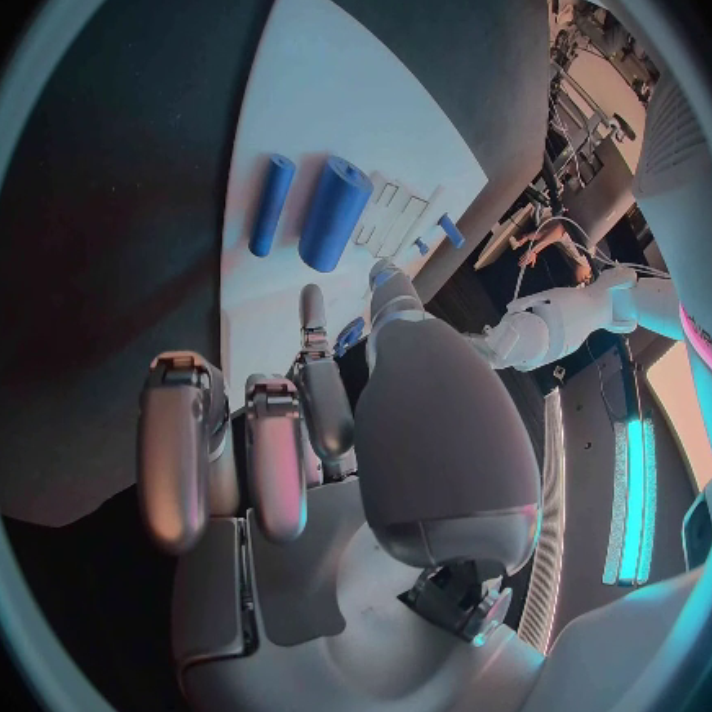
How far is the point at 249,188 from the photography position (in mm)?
96

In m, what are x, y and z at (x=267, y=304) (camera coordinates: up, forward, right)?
(0.037, 0.184, -0.079)

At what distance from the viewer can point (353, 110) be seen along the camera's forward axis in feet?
0.313

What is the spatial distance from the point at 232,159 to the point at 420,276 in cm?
44.0

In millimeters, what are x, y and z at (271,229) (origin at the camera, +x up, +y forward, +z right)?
(60, 117, -50)

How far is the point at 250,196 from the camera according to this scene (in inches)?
3.97

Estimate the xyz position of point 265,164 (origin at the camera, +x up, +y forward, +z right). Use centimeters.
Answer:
(8.0, 9.2, -4.8)

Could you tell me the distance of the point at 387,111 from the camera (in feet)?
0.351

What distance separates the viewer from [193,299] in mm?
124

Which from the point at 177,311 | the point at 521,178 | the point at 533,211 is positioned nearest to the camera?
the point at 177,311

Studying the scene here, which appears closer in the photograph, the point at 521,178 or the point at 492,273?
the point at 521,178

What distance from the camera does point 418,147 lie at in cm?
14.7

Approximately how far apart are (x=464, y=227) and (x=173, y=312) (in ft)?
1.571

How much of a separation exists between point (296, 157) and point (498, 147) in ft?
1.010

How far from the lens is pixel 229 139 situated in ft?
0.238

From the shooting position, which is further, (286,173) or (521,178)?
(521,178)

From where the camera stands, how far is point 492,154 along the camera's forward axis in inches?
8.91

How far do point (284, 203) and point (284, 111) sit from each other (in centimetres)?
4.7

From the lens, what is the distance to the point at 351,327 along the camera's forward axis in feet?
1.260

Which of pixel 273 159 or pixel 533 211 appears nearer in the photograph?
pixel 273 159

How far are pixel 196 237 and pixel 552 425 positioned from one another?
128.27 inches

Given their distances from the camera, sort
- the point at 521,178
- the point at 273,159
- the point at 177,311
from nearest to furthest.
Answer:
the point at 273,159, the point at 177,311, the point at 521,178

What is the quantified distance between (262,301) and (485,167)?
13.19 inches
